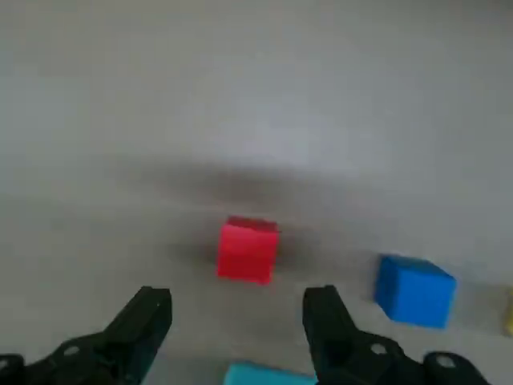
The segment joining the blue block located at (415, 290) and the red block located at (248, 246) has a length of 15.3 centimeters.
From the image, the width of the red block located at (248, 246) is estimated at 5.0 centimeters.
